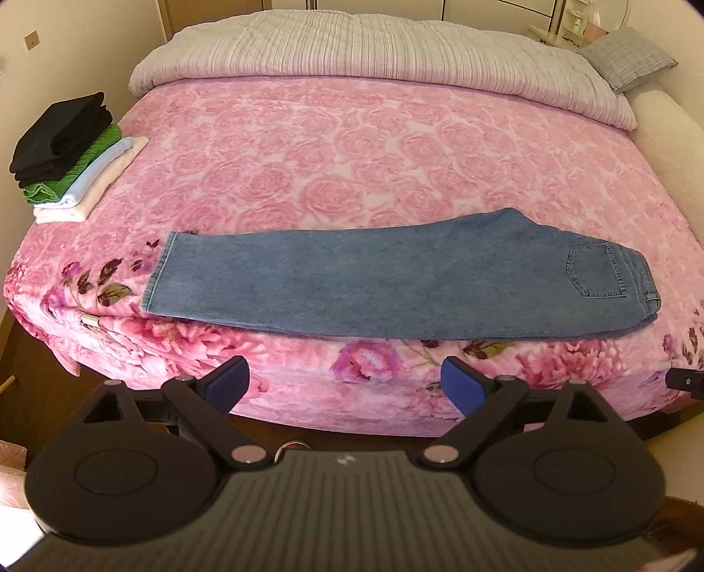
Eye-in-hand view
[request] If you measured straight from the point at (334,390) to the jeans at (396,277) with a ruler, what would you get?
[reply] About 0.200 m.
[request] If you measured straight from the point at (526,507) to the point at (442,346) with a ruler, what would you get?
[reply] About 0.421 m.
[request] If you measured straight from the point at (317,16) to the point at (304,185) with a ruler, what would you get?
[reply] About 0.926 m.
[request] If you measured straight from the point at (71,208) to the point at (491,184) with a ruler, what would you get?
[reply] About 0.951 m.
[request] i need the depth for the jeans at (396,277)
[reply] About 0.491 m.
[request] Estimate depth: the point at (317,16).
[reply] About 0.984 m.
[request] depth of the point at (334,390)
[reply] About 0.493 m.
